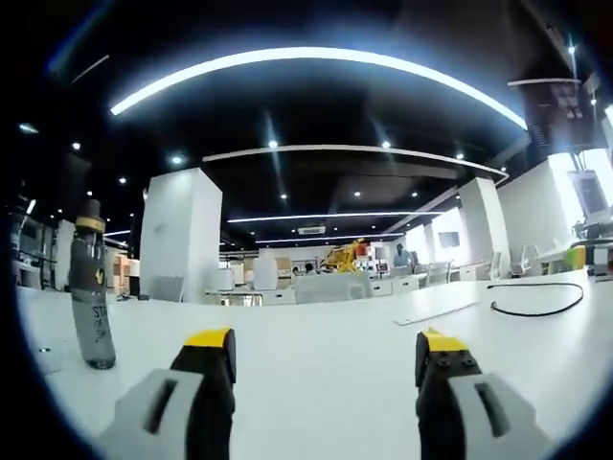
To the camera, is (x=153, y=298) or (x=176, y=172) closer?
(x=153, y=298)

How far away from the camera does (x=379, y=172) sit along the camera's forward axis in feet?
12.653

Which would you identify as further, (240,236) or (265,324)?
(240,236)

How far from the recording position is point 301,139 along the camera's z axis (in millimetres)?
2901

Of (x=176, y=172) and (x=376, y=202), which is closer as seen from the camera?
(x=176, y=172)

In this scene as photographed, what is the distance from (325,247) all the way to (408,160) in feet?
11.033

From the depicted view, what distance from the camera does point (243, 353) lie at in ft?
1.084

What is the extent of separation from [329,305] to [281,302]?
4.907ft

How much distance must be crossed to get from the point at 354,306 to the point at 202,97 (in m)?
2.738

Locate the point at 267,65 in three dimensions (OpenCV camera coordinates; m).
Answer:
(-0.585, -1.823, 1.535)

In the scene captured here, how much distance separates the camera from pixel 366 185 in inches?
172.47

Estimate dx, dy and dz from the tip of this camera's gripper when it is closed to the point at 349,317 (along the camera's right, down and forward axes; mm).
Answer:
(93, 226, 513)

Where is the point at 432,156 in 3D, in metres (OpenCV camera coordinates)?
(1.929, -1.380, 2.966)

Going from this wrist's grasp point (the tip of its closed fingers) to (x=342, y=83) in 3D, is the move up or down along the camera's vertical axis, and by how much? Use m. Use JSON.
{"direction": "up", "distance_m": 1.845}

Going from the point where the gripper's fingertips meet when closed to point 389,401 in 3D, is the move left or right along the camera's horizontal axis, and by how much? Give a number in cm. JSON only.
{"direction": "right", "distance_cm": 7.6}

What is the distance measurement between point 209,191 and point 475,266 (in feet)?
15.351

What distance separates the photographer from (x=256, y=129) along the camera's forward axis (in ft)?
8.362

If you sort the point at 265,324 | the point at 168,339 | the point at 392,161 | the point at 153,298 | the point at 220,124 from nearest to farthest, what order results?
the point at 168,339 < the point at 265,324 < the point at 153,298 < the point at 220,124 < the point at 392,161

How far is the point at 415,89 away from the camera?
185.9 centimetres

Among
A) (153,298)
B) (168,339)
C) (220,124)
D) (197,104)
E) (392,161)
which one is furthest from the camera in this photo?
(392,161)

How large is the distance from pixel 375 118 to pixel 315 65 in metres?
1.212

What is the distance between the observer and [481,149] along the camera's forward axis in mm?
2760

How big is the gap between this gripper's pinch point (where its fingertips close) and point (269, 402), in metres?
0.159

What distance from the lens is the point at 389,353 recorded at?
29.7 centimetres

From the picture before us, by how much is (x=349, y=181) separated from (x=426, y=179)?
187.6cm

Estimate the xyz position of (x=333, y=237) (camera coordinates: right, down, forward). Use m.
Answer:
(0.336, 0.046, 5.829)

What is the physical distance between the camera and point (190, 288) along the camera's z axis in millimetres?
2185
